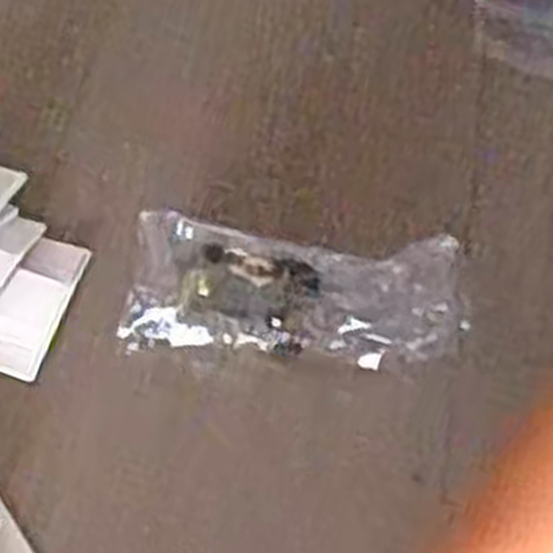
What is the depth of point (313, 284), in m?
0.49
